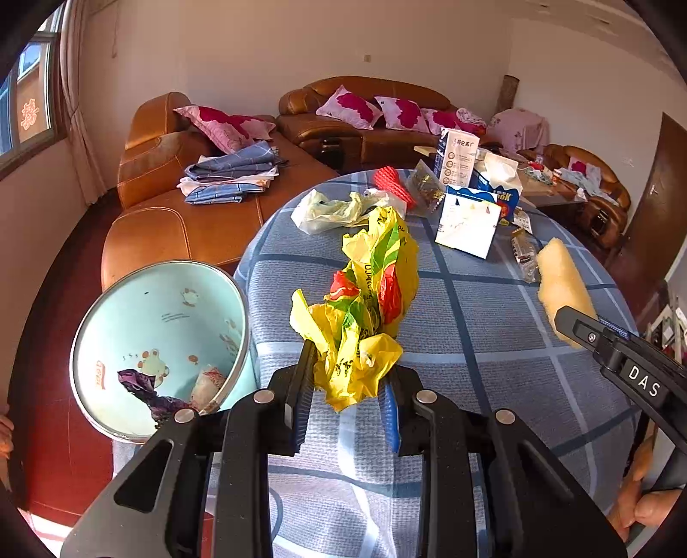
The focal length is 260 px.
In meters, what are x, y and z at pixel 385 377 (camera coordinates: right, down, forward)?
(0.015, 0.035, 0.091)

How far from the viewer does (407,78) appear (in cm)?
232.1

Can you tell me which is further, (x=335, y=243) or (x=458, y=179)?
(x=458, y=179)

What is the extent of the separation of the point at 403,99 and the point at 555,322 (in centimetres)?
272.5

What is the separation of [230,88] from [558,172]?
2.868 m

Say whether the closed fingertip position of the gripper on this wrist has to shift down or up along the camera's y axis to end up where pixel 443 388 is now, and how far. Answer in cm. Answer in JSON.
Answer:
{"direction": "down", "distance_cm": 4.5}

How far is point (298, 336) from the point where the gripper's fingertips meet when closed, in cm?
7.9

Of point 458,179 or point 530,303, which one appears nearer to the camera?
point 530,303

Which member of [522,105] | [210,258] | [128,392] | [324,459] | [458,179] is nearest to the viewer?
[324,459]

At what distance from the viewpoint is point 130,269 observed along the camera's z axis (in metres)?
0.650

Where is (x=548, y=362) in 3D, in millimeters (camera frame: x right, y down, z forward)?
(202, 80, 196)

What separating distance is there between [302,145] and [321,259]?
5.460 ft

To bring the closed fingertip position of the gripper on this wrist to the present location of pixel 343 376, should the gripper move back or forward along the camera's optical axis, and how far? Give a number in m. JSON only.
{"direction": "back", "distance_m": 0.041}

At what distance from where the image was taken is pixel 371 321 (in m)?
0.113

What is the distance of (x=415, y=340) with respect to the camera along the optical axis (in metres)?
0.214

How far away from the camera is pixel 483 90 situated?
2.699 metres

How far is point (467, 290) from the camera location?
0.266 metres

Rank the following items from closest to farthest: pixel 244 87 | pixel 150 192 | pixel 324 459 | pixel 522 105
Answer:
pixel 324 459
pixel 150 192
pixel 244 87
pixel 522 105

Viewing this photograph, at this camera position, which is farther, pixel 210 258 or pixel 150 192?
pixel 150 192

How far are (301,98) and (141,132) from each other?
1494mm

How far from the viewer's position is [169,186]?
2.996 ft

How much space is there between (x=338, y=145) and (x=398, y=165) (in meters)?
0.554

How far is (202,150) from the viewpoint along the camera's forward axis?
3.499 feet

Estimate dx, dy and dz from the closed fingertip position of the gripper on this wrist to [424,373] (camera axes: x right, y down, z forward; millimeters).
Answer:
(61, 35, 57)

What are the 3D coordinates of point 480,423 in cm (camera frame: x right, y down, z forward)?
(4.4, 4.5, 6.8)

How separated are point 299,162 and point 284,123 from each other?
112.4cm

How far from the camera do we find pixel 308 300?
23.0 centimetres
